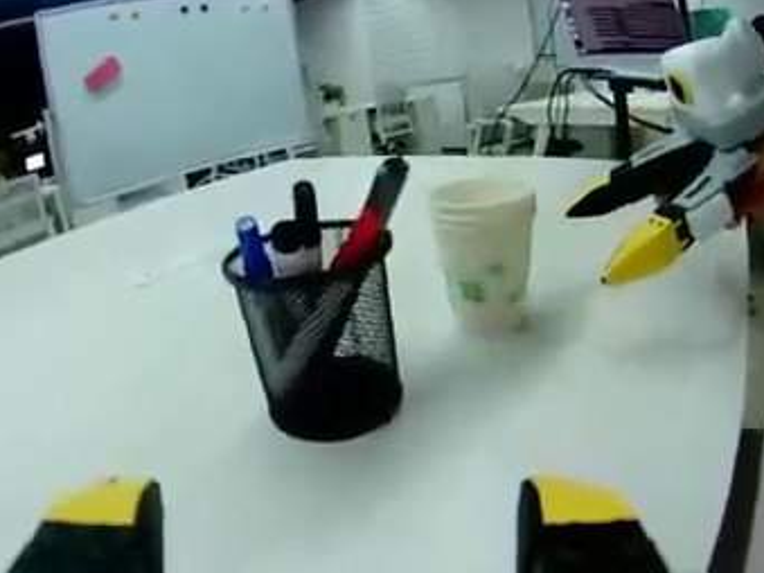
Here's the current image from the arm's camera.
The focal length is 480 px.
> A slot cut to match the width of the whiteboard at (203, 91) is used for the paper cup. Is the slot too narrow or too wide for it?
too wide
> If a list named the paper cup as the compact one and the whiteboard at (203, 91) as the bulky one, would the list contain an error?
no
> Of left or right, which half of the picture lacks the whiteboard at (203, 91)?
right
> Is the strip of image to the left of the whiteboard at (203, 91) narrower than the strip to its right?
yes
